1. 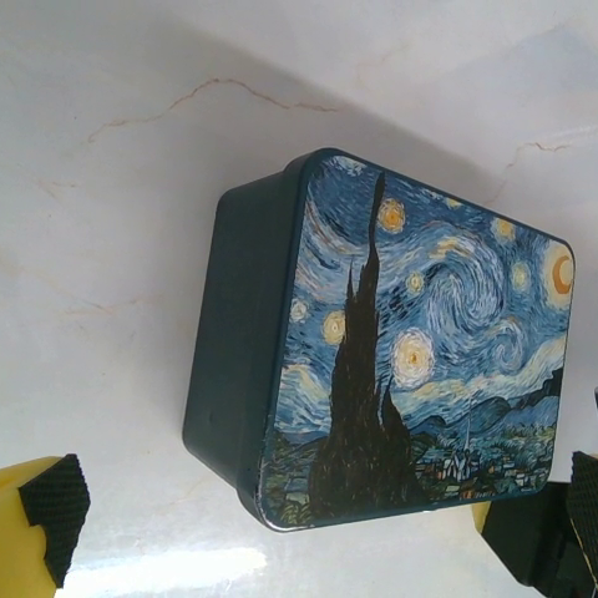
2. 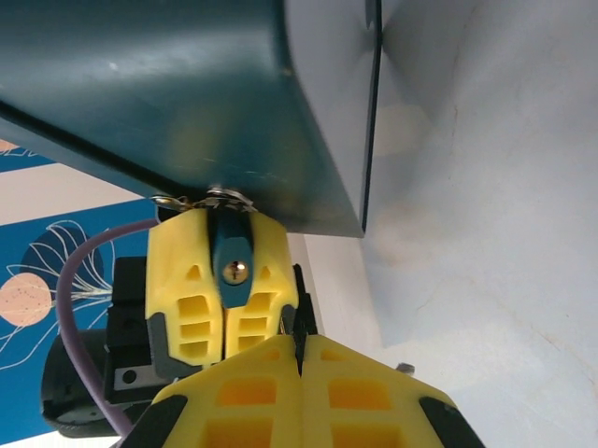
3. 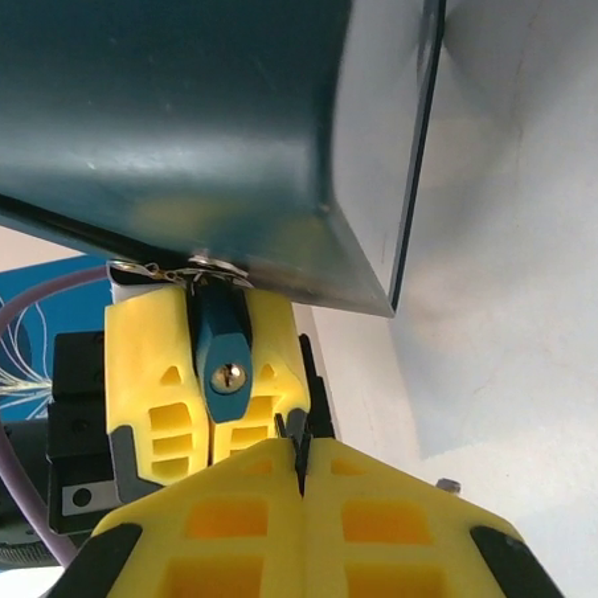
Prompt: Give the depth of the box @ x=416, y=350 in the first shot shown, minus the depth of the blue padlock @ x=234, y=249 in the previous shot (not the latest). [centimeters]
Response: 8.2 centimetres

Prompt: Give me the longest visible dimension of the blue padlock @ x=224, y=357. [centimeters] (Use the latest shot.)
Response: 3.4 centimetres

